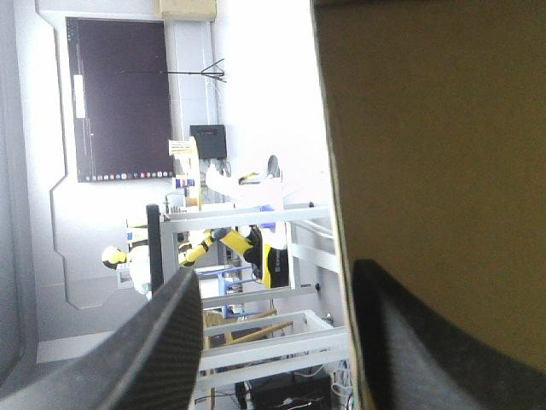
<question>Could you work out the distance between the point at (158, 61) and the point at (60, 230) (feet)?</question>
<answer>8.5ft</answer>
<question>Could you work out the distance between the point at (101, 322) and the point at (127, 377) (feet)?</question>
<answer>20.5ft</answer>
<question>Could you work out the distance between the point at (113, 190) and the point at (171, 65) (feet)?</question>
<answer>6.2ft</answer>
<question>I'm trying to tell which is farther from the camera, the point at (171, 65) or the point at (127, 377).</question>
<answer>the point at (171, 65)</answer>
<question>How far is the point at (113, 190) from where the picture was taken (feet)?</question>
<answer>18.7ft</answer>
<question>the depth at the point at (101, 322) (feet)?</question>
<answer>18.5ft</answer>
<question>How far away does the point at (324, 283) sit from the point where this was shot (feet)?</question>
<answer>9.5ft</answer>
<question>What's the camera's distance to the point at (158, 61) (feet)?</question>
<answer>19.0ft</answer>
